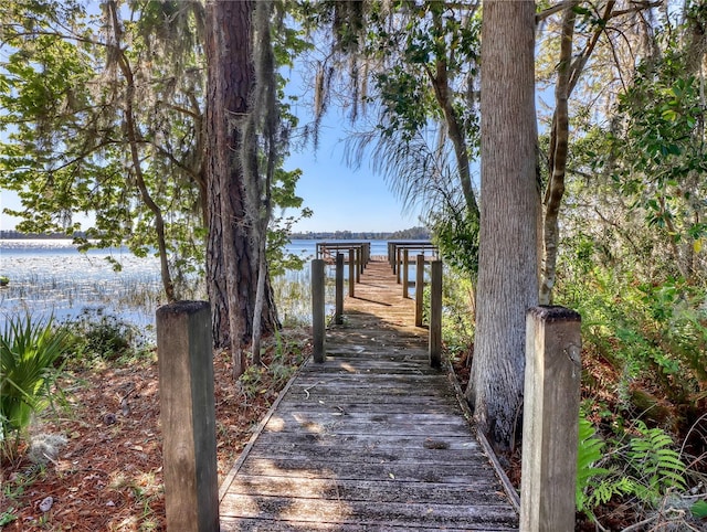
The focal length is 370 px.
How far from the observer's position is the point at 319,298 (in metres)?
4.23

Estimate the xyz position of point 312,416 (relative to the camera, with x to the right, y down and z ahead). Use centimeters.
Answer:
(-33, 121, 300)

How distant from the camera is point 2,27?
20.1ft

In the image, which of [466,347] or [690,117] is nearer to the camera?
[690,117]

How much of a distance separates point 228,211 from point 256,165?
25.3 inches

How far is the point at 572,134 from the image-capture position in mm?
5582

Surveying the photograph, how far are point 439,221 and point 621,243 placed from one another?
3.03 metres

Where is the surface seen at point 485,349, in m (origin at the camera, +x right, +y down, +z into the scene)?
(1.08, 0.68, 3.06)

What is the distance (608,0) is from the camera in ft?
13.1

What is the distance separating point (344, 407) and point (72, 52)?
9.09 meters

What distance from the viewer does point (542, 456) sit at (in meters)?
1.31

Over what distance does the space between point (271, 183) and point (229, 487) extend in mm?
2732

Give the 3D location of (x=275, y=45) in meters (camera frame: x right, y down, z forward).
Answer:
(-1.05, -2.98, 5.04)

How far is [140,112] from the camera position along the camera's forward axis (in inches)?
274

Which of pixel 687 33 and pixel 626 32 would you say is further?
pixel 626 32

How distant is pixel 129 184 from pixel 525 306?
316 inches

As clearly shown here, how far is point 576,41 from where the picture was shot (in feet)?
17.9

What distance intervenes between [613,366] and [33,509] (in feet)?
14.8

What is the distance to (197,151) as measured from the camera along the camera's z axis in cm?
723

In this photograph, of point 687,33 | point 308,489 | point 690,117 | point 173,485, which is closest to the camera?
point 173,485

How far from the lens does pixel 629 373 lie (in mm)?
2879

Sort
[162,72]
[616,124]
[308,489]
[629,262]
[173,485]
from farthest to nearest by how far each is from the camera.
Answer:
[162,72] → [629,262] → [616,124] → [308,489] → [173,485]

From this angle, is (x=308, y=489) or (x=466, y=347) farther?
(x=466, y=347)
